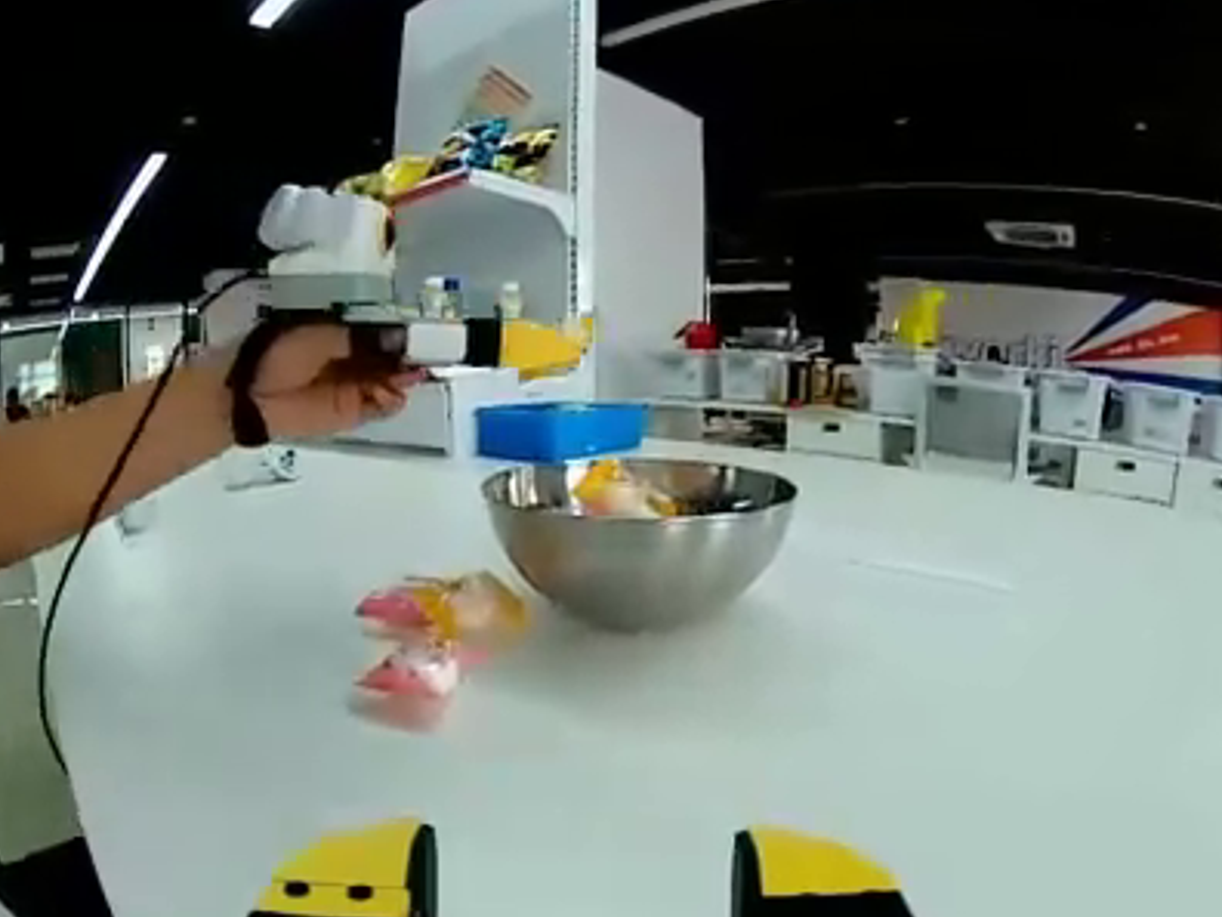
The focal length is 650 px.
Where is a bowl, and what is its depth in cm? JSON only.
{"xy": [624, 575], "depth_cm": 34.0}
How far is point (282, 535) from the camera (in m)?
0.636
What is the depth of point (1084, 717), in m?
0.264
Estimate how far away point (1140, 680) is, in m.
0.289
